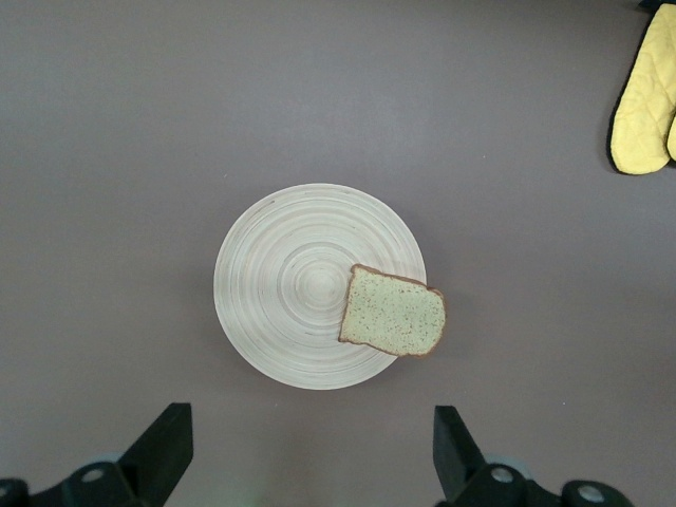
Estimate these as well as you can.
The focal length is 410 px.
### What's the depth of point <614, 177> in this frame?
approximately 59.1 cm

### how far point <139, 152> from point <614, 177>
approximately 68.4 cm

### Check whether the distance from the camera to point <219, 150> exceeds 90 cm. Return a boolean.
false

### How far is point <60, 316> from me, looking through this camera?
approximately 61.4 cm

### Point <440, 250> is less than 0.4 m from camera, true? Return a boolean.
false

